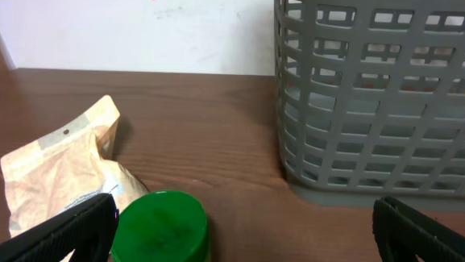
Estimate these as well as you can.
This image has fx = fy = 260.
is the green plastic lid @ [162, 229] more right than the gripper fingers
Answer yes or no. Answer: No.
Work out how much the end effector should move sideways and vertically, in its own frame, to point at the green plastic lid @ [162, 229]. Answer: 57 millimetres to the left and 76 millimetres down.
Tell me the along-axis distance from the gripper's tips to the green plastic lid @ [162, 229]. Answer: Approximately 56 millimetres.
